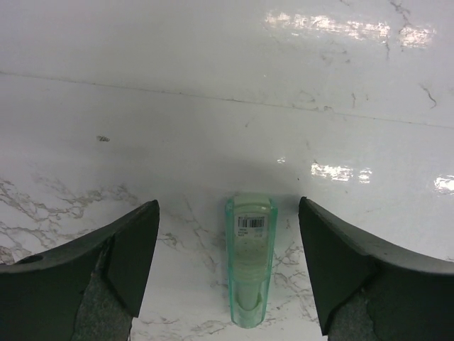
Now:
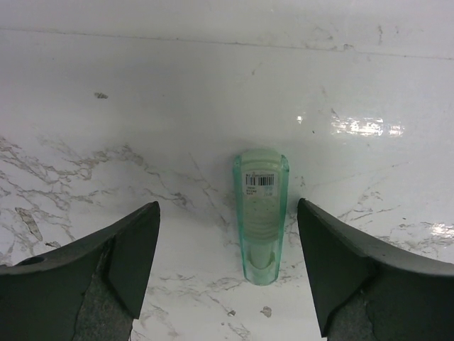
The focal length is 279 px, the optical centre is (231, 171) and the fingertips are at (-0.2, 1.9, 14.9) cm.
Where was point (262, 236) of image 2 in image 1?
[250, 276]
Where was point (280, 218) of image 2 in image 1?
[268, 259]
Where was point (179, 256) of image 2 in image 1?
[165, 297]
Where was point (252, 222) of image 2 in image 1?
[242, 263]
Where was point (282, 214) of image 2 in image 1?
[270, 255]
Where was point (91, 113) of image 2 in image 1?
[91, 154]
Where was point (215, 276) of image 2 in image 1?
[200, 319]
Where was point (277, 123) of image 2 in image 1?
[266, 171]
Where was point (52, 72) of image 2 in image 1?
[58, 115]
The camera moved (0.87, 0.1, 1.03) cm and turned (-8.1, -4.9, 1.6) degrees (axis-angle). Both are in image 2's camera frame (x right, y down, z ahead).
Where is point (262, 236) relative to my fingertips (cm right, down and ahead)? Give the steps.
In image 1: (250, 276)
Lens distortion: small
Corrected for the turn = (250, 276) rotated by (8.1, 4.9, -1.6) degrees = (275, 233)
Disparity in x = 275 - 262 = 13 px
Pixels from centre = 275 - 231 = 44 px
Depth = (focal length × move right - pixels from centre × move ahead) / disparity = (279 × 0.87 - 44 × 1.03) / 13 = (242.73 - 45.32) / 13 = 197.41 / 13 = 15.2 cm
Right of the camera = (x - centre x) × depth / focal length = (262 - 231) × 15.2 / 279 = 1.7 cm
Down from the camera = (y - centre y) × depth / focal length = (236 - 171) × 15.2 / 279 = 3.5 cm
From the fingertips = (right, down, depth) - fingertips = (1.7, 3.5, 15.2) - (-0.2, 1.9, 14.9) = (1.9, 1.6, 0.3) cm
Between the fingers? maybe
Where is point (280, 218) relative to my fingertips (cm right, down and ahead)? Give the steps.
In image 1: (268, 259)
Lens distortion: small
Corrected for the turn = (268, 259) rotated by (8.1, 4.9, -1.6) degrees = (293, 217)
Disparity in x = 293 - 280 = 13 px
Pixels from centre = 293 - 231 = 62 px
Depth = (focal length × move right - pixels from centre × move ahead) / disparity = (279 × 0.87 - 62 × 1.03) / 13 = (242.73 - 63.86) / 13 = 178.87 / 13 = 13.8 cm
Right of the camera = (x - centre x) × depth / focal length = (280 - 231) × 13.8 / 279 = 2.4 cm
Down from the camera = (y - centre y) × depth / focal length = (218 - 171) × 13.8 / 279 = 2.3 cm
From the fingertips = (right, down, depth) - fingertips = (2.4, 2.3, 13.8) - (-0.2, 1.9, 14.9) = (2.6, 0.4, -1.1) cm
Between the fingers? maybe
